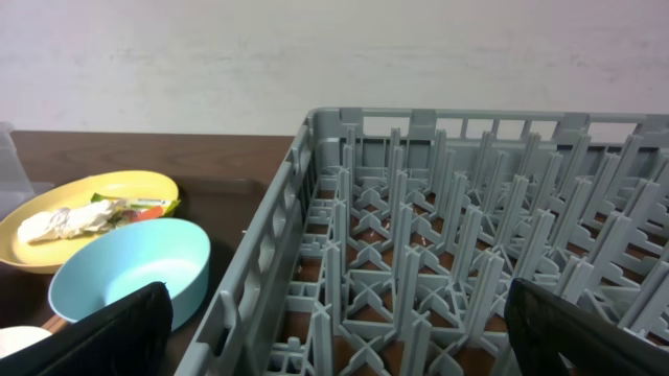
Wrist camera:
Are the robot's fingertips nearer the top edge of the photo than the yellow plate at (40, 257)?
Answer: No
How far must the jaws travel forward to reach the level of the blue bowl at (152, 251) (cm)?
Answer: 19.6 cm
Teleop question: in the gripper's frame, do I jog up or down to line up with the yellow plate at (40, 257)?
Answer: Down
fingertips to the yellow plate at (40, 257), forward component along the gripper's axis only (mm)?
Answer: 212 mm
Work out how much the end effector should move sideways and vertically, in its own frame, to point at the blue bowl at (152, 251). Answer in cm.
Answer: Left 17.4 cm and down 12.0 cm
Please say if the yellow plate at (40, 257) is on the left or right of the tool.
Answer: Left
